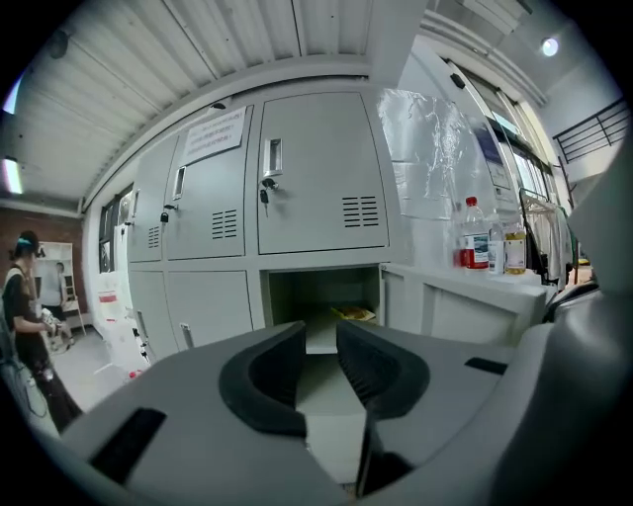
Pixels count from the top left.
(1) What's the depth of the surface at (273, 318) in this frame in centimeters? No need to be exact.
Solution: I'd estimate 32 centimetres.
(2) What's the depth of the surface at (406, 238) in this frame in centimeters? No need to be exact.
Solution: I'd estimate 35 centimetres.
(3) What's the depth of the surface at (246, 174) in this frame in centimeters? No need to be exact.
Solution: I'd estimate 29 centimetres.
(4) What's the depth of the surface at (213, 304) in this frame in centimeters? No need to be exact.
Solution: I'd estimate 30 centimetres.
